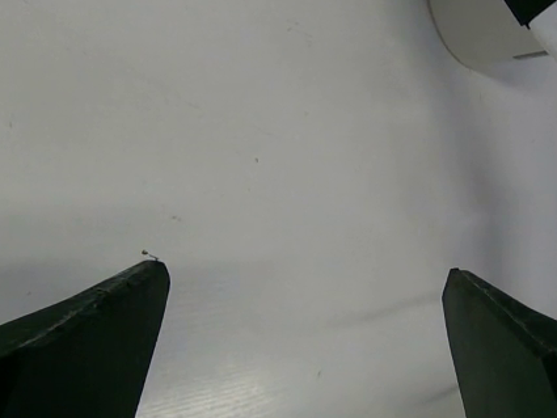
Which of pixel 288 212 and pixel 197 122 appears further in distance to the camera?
pixel 288 212

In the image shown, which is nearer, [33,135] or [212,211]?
[33,135]

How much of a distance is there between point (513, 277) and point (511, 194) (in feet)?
0.348

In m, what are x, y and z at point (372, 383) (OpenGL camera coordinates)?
(0.085, -0.157, -0.454)

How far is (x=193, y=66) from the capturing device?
349 millimetres

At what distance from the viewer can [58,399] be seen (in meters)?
0.094

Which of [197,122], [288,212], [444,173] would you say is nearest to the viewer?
[197,122]

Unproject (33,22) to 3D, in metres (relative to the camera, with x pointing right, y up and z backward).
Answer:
(-0.131, 0.100, -0.288)

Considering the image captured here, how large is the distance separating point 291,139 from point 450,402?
1.113 feet

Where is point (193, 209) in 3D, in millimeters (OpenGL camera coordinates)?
(-55, 0, -346)

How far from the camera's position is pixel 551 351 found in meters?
0.080

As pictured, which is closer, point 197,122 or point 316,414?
point 197,122

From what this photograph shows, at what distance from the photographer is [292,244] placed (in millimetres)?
399

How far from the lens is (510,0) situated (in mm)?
381

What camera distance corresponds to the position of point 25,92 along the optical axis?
28.4cm

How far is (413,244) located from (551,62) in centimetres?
43.9

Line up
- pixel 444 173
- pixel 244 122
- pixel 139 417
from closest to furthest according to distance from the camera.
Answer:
pixel 139 417 < pixel 244 122 < pixel 444 173

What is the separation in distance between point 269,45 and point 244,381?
248 millimetres

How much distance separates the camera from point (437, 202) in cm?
52.7

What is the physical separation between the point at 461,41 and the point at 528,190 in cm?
25.0

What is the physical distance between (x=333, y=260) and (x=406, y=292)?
0.350 ft

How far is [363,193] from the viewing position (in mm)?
454

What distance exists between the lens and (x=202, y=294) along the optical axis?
1.140 feet
